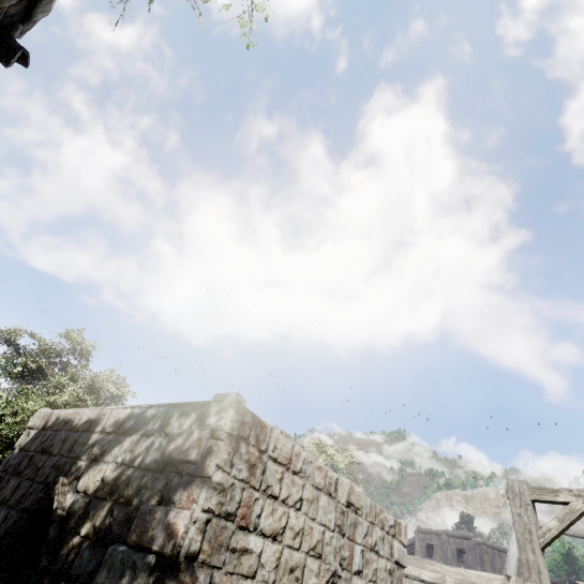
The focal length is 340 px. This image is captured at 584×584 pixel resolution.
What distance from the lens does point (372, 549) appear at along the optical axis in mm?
6350

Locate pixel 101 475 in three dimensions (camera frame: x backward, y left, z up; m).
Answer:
(-4.83, 2.69, -2.57)

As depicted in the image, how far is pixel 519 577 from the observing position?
2633 centimetres

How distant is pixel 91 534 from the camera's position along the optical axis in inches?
165

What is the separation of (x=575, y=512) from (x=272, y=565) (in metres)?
4.55

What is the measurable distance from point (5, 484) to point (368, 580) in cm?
662

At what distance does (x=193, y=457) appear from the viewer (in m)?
4.02

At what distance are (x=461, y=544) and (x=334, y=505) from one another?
30048 millimetres

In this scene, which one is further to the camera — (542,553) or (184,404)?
(542,553)

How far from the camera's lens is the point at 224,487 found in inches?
155

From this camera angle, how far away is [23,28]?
4.82m

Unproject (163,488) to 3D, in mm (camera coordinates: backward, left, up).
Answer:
(-4031, 1507, -2280)

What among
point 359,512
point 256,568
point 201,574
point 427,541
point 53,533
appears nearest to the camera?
point 201,574

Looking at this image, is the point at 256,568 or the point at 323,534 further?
the point at 323,534

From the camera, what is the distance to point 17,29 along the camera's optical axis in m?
4.62

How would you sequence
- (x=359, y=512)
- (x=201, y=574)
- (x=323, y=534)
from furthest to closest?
(x=359, y=512) > (x=323, y=534) > (x=201, y=574)

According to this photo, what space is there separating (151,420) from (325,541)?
3.17 m

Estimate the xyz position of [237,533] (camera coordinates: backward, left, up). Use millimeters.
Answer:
(-3957, 629, -2734)

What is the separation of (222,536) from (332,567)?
7.91 feet

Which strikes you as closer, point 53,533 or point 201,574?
point 201,574

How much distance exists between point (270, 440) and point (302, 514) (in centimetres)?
124

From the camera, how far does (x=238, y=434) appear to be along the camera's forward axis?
14.0ft

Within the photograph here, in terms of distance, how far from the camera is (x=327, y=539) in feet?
17.4
